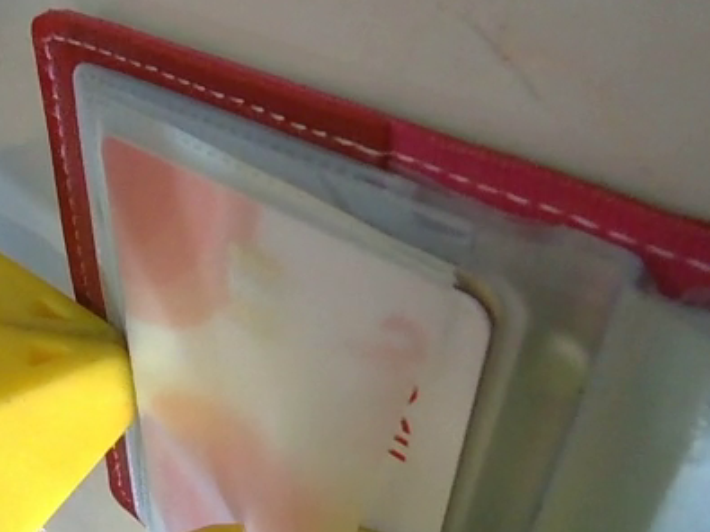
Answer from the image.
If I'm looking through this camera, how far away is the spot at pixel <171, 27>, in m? 0.084
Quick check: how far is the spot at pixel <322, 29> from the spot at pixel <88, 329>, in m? 0.065
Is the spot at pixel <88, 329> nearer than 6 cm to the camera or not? No
